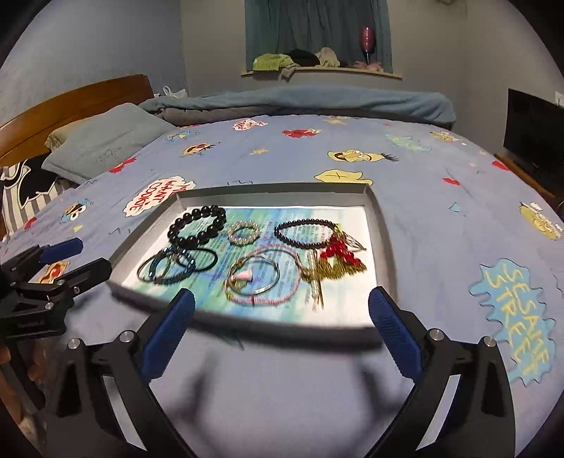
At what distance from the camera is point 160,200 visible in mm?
374

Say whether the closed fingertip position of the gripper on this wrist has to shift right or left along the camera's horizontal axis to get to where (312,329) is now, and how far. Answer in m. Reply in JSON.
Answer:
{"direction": "right", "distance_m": 0.020}

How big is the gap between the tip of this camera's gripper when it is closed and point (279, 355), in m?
0.06

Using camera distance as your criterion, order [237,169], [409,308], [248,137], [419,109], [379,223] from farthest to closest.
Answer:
[419,109], [248,137], [237,169], [379,223], [409,308]

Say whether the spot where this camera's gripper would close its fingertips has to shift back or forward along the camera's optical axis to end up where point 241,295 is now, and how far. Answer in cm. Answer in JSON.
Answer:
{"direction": "forward", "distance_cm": 6.2}

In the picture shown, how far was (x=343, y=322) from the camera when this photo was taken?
15.5 cm

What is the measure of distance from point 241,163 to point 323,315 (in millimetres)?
407

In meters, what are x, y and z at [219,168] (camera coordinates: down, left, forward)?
(-0.140, 0.134, 0.465)

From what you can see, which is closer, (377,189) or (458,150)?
(377,189)

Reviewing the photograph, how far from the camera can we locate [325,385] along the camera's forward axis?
0.380ft

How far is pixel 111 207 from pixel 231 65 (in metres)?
2.17

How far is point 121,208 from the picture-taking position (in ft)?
1.23

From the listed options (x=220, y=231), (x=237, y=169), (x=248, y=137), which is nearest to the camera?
(x=220, y=231)

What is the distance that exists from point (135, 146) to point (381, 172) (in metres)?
0.97

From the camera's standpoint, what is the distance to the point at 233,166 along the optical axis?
1.529 ft

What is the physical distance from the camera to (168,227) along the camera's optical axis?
305 millimetres

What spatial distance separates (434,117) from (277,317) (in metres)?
1.17

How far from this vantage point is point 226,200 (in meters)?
0.31

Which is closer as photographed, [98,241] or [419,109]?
[98,241]

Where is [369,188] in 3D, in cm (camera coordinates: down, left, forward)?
(-5.2, -11.1, 24.6)

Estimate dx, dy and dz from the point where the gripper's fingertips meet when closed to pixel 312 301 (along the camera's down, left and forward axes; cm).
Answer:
(2.4, -2.8, 4.8)

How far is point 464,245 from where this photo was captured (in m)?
0.19

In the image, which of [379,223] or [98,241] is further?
[98,241]

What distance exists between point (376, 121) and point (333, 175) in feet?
2.22

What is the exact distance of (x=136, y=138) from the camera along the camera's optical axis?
0.81 m

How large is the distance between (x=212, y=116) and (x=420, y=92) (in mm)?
1132

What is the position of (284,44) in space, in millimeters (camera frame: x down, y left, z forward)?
(-2262, -70, 1910)
